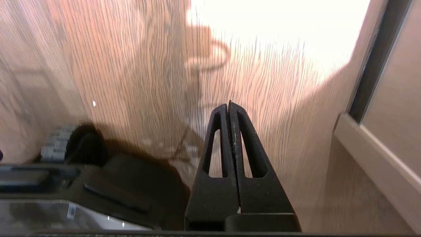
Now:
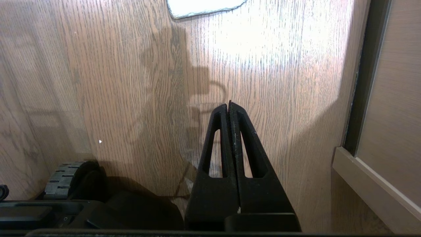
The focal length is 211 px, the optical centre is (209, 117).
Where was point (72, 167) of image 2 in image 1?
[67, 131]
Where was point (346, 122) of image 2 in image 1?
[354, 88]
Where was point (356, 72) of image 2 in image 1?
[375, 32]
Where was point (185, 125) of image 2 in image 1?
[183, 87]
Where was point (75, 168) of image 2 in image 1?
[70, 132]
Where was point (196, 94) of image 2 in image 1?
[196, 56]
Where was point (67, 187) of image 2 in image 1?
[63, 151]
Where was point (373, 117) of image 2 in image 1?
[386, 83]
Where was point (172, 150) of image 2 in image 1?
[170, 113]
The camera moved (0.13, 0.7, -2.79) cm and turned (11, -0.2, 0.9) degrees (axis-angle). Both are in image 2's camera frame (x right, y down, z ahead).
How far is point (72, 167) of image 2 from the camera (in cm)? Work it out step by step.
Match in image 1: (67, 131)
Lens distortion: small
Without the rotation = (67, 131) rotated by (-11, 0.2, -0.9) degrees = (64, 175)
Shift in x = 64 - 72 = -8 px, too small to triangulate
Estimated depth ≈ 45.6 cm
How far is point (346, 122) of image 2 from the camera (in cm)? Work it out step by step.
Match in image 1: (354, 88)
Lens distortion: small
Without the rotation = (354, 88) rotated by (-11, 0.2, -0.9) degrees = (354, 126)
Shift in x = 354 - 346 = 8 px, too small to triangulate
Estimated depth ≈ 50.2 cm
